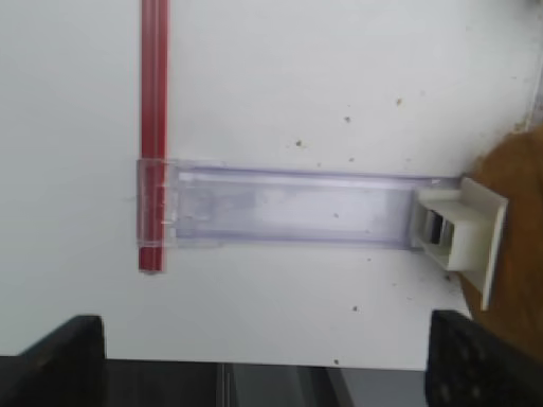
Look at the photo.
**Question:** The white holder block at (456, 223): how far in front of the fingers, along the direction the hand points, in mm? Answer in a sentence.
**Answer:** To be level with the white holder block at (456, 223), the gripper must still advance 78 mm.

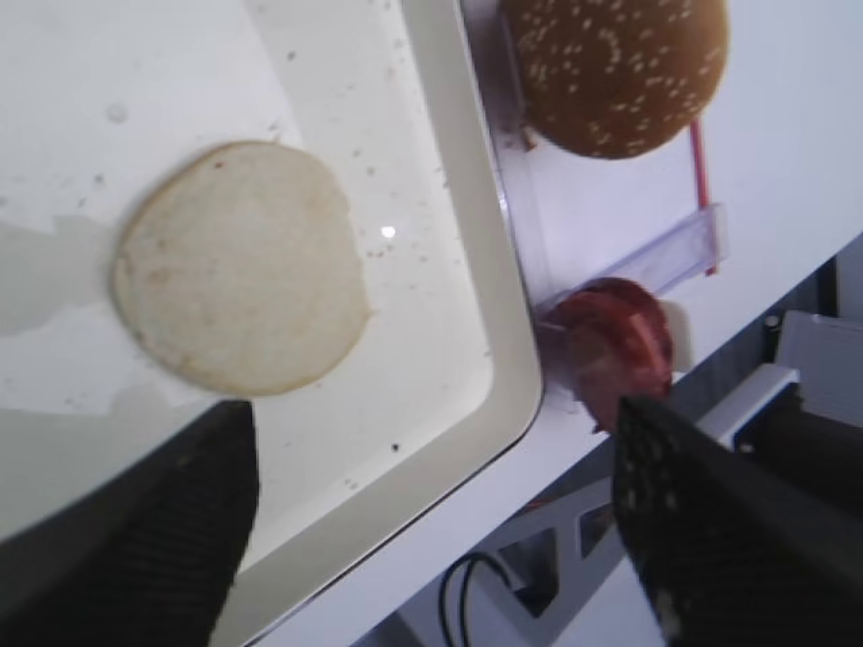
**Question:** The tray at (122, 90): how far in front of the fingers, along the direction the hand points, in mm? Answer in a sentence.
**Answer:** To be level with the tray at (122, 90), the gripper must still advance 109 mm.

